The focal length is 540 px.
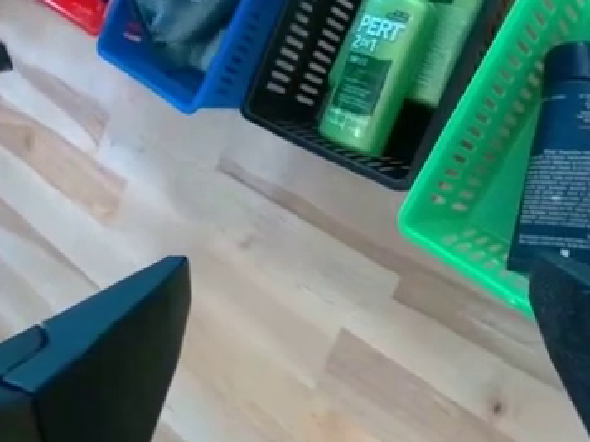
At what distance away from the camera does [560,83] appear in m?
0.23

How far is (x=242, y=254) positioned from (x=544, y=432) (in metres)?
0.20

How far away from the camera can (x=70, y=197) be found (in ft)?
1.55

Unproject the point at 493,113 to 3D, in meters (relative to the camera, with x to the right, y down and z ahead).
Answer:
(0.090, -0.049, 0.239)

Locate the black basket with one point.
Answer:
(309, 113)

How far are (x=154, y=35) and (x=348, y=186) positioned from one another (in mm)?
149

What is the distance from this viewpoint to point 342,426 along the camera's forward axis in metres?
0.31

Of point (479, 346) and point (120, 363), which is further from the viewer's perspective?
point (479, 346)

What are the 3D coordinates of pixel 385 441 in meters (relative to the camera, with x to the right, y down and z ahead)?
(0.050, 0.120, 0.299)

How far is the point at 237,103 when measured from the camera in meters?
0.33

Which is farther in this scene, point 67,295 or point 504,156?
point 67,295

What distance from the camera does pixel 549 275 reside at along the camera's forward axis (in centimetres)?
9.9

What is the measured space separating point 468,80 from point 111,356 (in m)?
0.22

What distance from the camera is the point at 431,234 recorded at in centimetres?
23.8

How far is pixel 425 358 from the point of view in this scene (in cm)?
28.9

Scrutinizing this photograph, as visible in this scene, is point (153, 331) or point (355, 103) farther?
point (355, 103)

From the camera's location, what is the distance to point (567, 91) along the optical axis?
0.22m

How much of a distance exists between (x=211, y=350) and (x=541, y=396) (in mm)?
210
